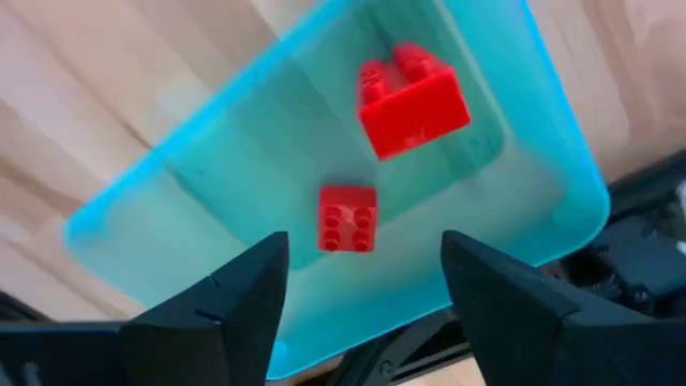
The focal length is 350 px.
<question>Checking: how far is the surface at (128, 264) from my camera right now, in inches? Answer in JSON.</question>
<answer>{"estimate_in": 9.6}</answer>
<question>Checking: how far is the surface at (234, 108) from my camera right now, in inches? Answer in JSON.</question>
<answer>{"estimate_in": 7.1}</answer>
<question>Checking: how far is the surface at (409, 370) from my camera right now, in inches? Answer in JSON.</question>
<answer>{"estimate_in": 10.1}</answer>
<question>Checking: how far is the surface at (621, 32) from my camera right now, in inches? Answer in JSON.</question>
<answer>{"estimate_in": 6.2}</answer>
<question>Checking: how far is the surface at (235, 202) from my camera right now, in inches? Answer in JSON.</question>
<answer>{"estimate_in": 8.3}</answer>
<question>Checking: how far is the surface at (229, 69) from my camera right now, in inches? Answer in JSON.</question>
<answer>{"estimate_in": 6.8}</answer>
